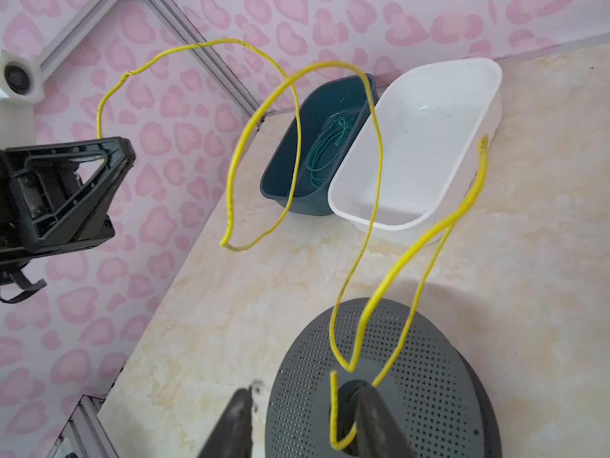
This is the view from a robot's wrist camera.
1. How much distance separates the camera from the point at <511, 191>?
0.38 m
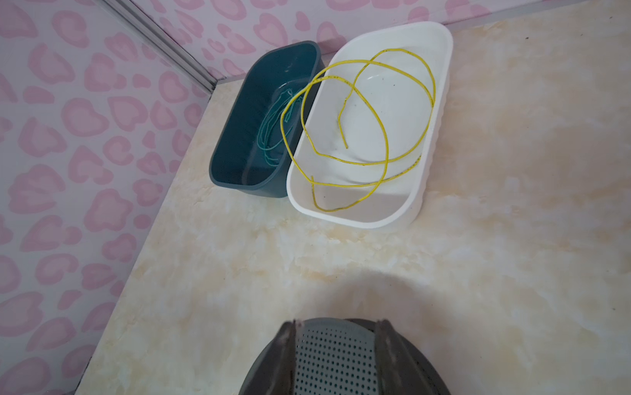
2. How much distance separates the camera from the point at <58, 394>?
0.58 m
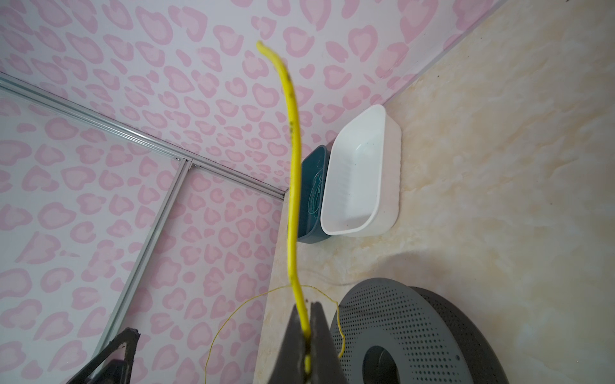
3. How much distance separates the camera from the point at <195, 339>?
0.67 m
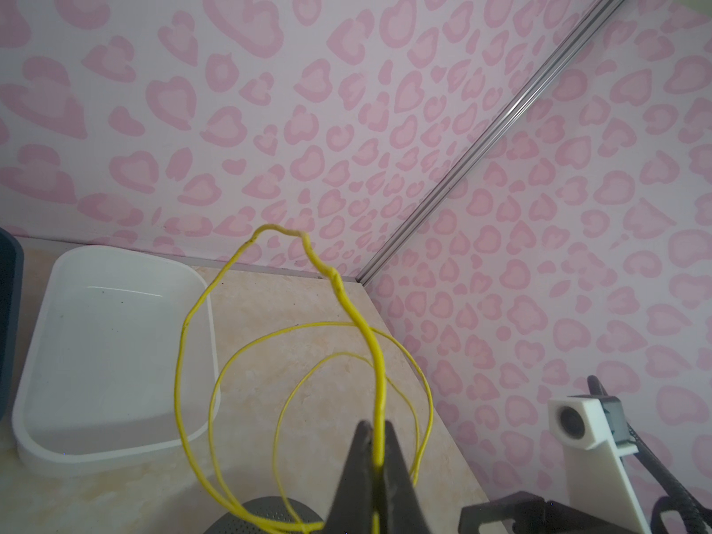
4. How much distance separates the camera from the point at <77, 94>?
0.36 m
